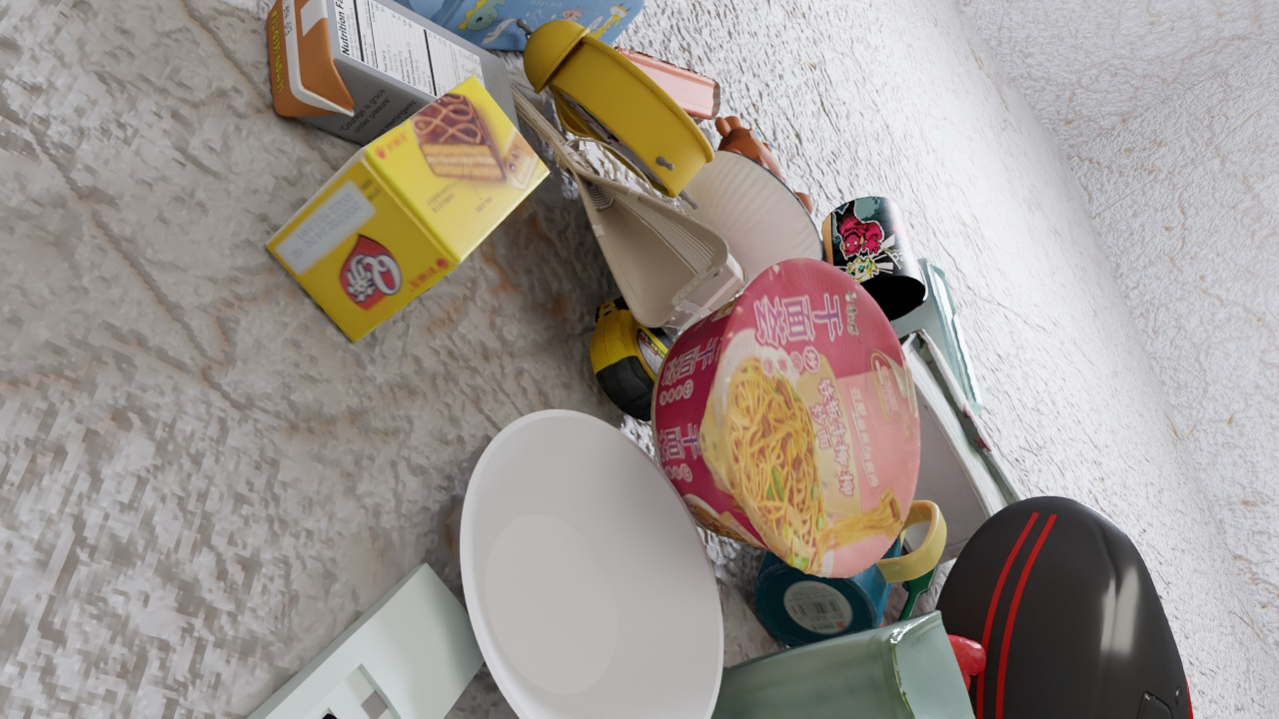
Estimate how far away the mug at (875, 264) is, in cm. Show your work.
Endpoints: (848, 201), (895, 319)
Real size ~ 12.7 cm
Size in pixels = sqrt((895 - 848)**2 + (319 - 201)**2) = 127 px
Focal length ~ 920 px
Depth = focal length * real size / size in pixels = 920 * 12.7 / 127 = 92.0 cm
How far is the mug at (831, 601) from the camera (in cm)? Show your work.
Endpoints: (754, 607), (947, 539)
Real size ~ 13.1 cm
Size in pixels = sqrt((947 - 754)**2 + (607 - 539)**2) = 205 px
Depth = focal length * real size / size in pixels = 920 * 13.1 / 205 = 58.8 cm
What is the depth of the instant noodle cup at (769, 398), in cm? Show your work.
Endpoints: (811, 259), (811, 575)
Real size ~ 18.5 cm
Size in pixels = 575 - 259 = 316 px
Depth = focal length * real size / size in pixels = 920 * 18.5 / 316 = 53.9 cm
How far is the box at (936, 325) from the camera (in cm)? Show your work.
Endpoints: (930, 263), (971, 409)
Real size ~ 15.6 cm
Size in pixels = sqrt((971 - 930)**2 + (409 - 263)**2) = 152 px
Depth = focal length * real size / size in pixels = 920 * 15.6 / 152 = 94.4 cm
